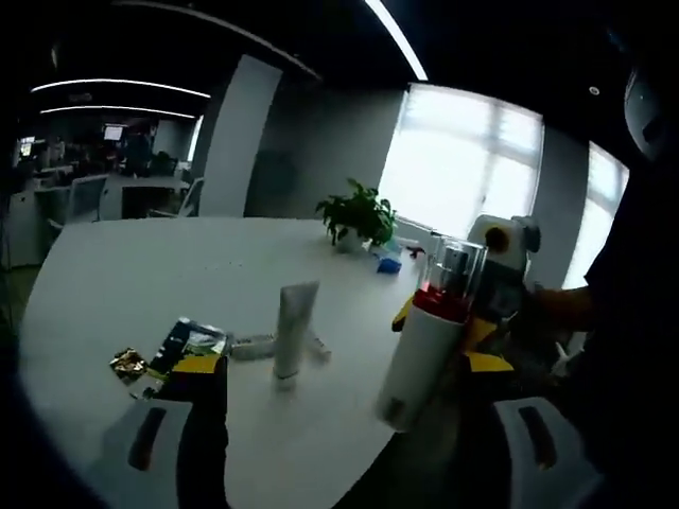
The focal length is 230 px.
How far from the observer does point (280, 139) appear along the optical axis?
3375 mm

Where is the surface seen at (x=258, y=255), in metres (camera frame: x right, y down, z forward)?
(-0.309, 0.001, 0.775)

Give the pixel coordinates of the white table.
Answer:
(127, 276)

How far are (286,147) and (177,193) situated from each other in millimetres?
1886

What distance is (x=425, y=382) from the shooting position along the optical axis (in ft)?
0.41

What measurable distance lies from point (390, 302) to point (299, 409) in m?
0.51

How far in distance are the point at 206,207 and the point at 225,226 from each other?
2.01 metres

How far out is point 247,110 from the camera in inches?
92.47

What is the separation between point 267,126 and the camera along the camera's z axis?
3540 millimetres

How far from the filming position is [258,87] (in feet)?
7.46

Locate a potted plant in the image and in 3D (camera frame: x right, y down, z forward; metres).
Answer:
(359, 215), at (0.071, -0.183, 1.047)

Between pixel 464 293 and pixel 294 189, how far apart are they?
3409 mm

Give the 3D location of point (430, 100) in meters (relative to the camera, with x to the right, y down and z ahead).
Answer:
(1.043, -1.866, 2.102)

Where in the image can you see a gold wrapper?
(127, 364)

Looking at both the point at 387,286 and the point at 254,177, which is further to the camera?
the point at 254,177

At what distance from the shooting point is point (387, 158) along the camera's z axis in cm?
247.1

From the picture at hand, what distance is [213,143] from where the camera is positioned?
7.244 feet

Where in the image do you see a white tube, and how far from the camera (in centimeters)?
(293,329), 26.1 centimeters

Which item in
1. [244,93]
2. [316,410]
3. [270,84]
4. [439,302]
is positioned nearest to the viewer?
[439,302]

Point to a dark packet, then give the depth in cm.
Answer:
[183,345], 28.9 cm

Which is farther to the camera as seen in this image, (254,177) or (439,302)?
(254,177)

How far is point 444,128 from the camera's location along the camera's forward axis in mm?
2089
